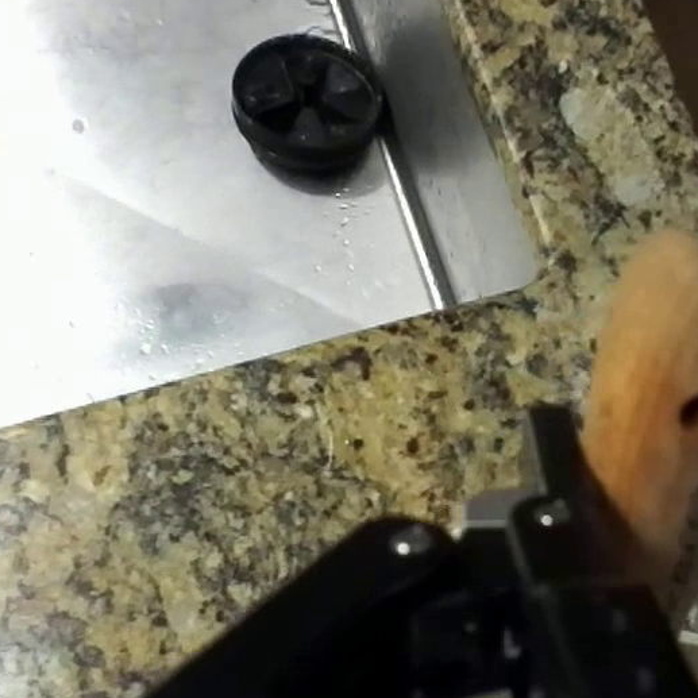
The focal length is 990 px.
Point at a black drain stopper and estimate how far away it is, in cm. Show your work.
Position in the image: (308, 96)
Opposite edges: (232, 103), (384, 103)
Apparent span = 384 − 232 = 152 px
Real span ≈ 8.5 cm
Distance from the camera = focal length × real span / apparent span = 990 × 8.5 / 152 = 55.4 cm
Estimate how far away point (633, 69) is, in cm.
45.2
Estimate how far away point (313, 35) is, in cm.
57.8
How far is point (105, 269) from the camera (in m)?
0.54
